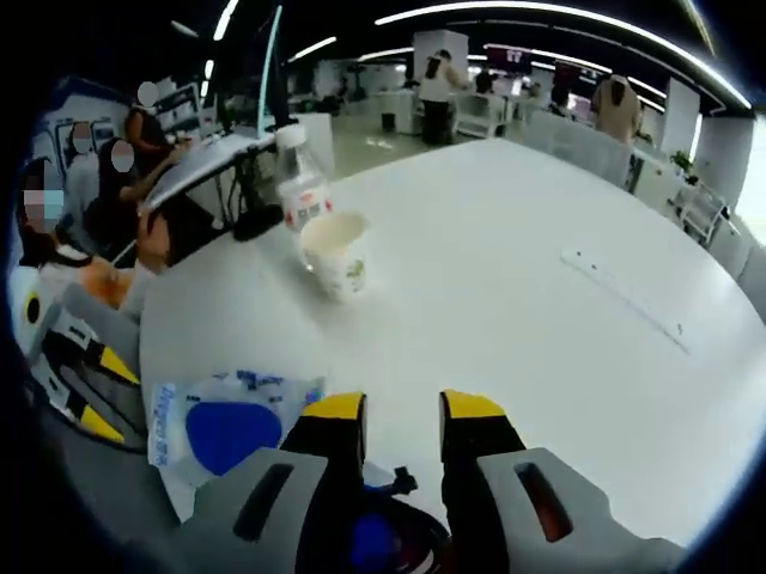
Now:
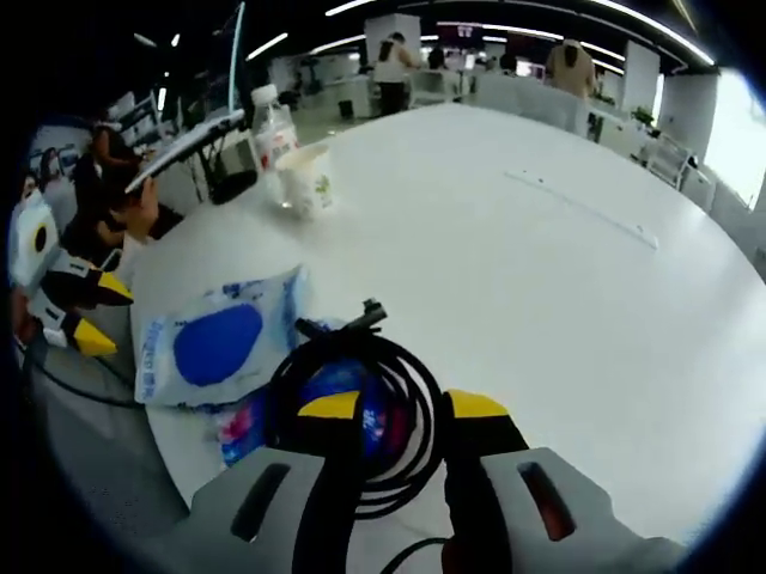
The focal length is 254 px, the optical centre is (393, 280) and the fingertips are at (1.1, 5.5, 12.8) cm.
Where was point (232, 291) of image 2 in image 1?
[248, 379]
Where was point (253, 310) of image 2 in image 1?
[271, 415]
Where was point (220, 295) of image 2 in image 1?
[235, 379]
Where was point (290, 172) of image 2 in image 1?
[316, 257]
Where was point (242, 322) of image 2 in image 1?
[259, 423]
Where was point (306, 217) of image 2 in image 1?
[334, 298]
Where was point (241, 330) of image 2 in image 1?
[258, 432]
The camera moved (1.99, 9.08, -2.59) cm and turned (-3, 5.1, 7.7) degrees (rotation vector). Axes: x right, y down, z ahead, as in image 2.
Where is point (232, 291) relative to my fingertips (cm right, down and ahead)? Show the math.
In image 1: (248, 379)
Lens distortion: too large to triangulate
Depth by eye ≈ 21.7 cm
Right of the camera ≈ -16.1 cm
Down from the camera ≈ 1.0 cm
From the fingertips = (right, down, depth) − fingertips = (-16.1, 1.0, 21.7) − (1.1, 5.5, 12.8) = (-17.2, -4.5, 8.9) cm
Between the fingers? no
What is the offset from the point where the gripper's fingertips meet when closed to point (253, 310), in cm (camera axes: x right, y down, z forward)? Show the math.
In image 1: (271, 415)
Lens distortion: too large to triangulate
Depth by eye ≈ 19.6 cm
Right of the camera ≈ -12.2 cm
Down from the camera ≈ 2.6 cm
From the fingertips = (right, down, depth) − fingertips = (-12.2, 2.6, 19.6) − (1.1, 5.5, 12.8) = (-13.3, -2.9, 6.8) cm
Between the fingers? no
